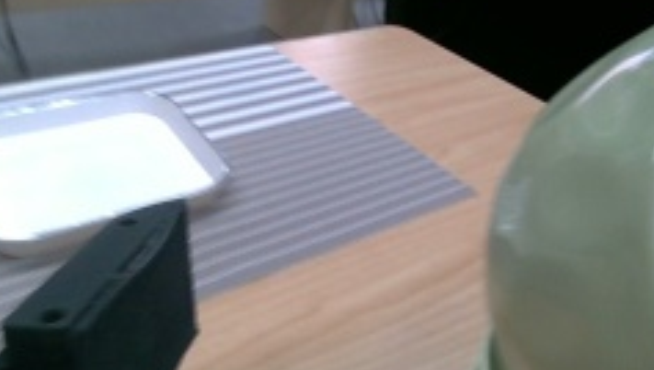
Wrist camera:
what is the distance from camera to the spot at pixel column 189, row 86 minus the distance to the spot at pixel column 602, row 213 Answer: 42.6 centimetres
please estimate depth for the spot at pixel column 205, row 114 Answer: 48.8 centimetres
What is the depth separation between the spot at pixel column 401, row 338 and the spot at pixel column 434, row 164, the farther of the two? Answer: 14.3 centimetres
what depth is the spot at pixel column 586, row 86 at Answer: 12.2 centimetres
